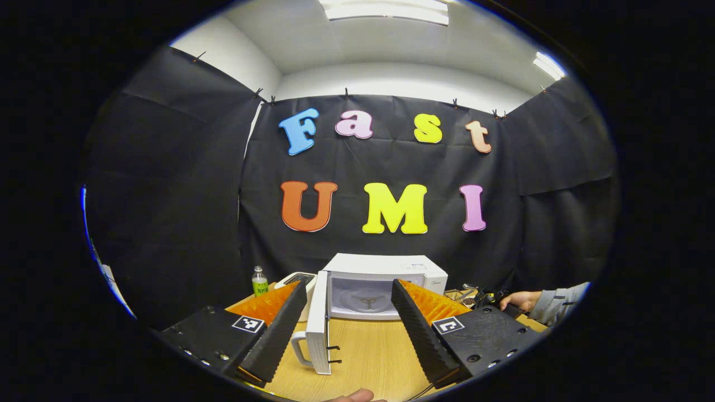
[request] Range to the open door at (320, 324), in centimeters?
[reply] 22.6 centimeters
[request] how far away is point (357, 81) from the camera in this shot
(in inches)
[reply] 41.2 inches
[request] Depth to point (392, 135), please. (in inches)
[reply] 38.5 inches
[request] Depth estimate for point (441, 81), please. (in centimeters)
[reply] 105.5 centimeters
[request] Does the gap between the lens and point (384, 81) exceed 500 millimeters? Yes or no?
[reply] yes
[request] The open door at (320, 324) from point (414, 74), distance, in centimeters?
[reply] 179.9 centimeters
